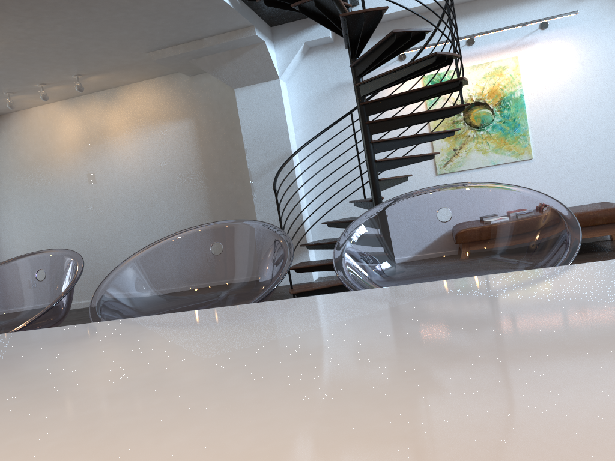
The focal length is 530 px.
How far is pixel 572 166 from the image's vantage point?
20.2 ft

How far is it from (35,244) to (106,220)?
1265mm

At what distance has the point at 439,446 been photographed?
0.36m

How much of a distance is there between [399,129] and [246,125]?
1898 millimetres

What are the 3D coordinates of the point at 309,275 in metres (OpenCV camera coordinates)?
(0.03, 0.57, 6.68)

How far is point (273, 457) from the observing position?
38 cm

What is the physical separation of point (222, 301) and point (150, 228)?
6.29 metres

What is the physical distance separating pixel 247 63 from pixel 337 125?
1.34 metres

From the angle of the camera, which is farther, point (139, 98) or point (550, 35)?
point (139, 98)

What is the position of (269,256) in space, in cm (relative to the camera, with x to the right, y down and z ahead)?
(-10, 7, 145)

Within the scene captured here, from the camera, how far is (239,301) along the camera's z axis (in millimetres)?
1455

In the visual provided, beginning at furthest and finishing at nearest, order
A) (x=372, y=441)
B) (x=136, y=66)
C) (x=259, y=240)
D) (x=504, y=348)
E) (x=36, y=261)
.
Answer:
(x=136, y=66) → (x=36, y=261) → (x=259, y=240) → (x=504, y=348) → (x=372, y=441)

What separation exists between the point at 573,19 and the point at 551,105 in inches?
37.9

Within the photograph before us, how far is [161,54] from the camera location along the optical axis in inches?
240

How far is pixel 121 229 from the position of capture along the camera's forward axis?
24.8 ft

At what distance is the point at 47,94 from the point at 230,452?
7828 millimetres

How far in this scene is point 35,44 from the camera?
17.4ft

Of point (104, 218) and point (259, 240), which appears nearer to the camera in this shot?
point (259, 240)

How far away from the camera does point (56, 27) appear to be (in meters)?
4.95

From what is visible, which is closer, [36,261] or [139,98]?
[36,261]

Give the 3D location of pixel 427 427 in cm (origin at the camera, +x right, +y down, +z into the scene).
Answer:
(9, 14, 39)

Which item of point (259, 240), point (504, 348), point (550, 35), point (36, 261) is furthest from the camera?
point (550, 35)

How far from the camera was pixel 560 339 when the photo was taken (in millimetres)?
530
